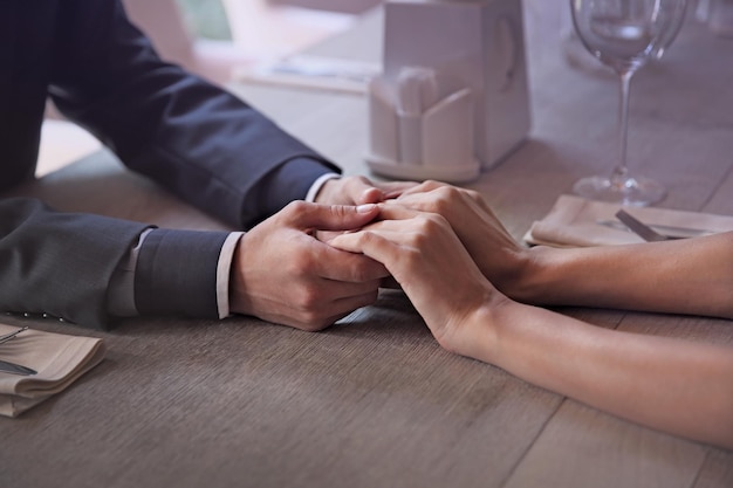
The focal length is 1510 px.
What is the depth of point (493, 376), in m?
0.983
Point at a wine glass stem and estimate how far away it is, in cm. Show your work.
Pixel: (623, 130)
Edge pixels: (620, 185), (627, 69)
Size in the image = sqrt((627 - 620)^2 + (185 - 69)^2) = 116 px
Real size ≈ 9.6 cm
Distance = focal length * real size / size in the image = 1510 * 9.6 / 116 = 125.0 cm
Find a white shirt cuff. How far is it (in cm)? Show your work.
Pixel: (225, 273)
Edge pixels: (219, 317), (231, 233)
Size in the image = sqrt((231 - 219)^2 + (317 - 233)^2) = 85 px
Real size ≈ 6.0 cm
Distance = focal length * real size / size in the image = 1510 * 6.0 / 85 = 106.6 cm
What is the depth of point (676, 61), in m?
1.563
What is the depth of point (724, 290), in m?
1.023
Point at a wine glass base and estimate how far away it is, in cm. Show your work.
Pixel: (621, 191)
Edge pixels: (573, 187), (665, 193)
Size in the image = sqrt((665 - 573)^2 + (193 - 187)^2) = 92 px
Real size ≈ 7.6 cm
Distance = focal length * real size / size in the image = 1510 * 7.6 / 92 = 124.7 cm
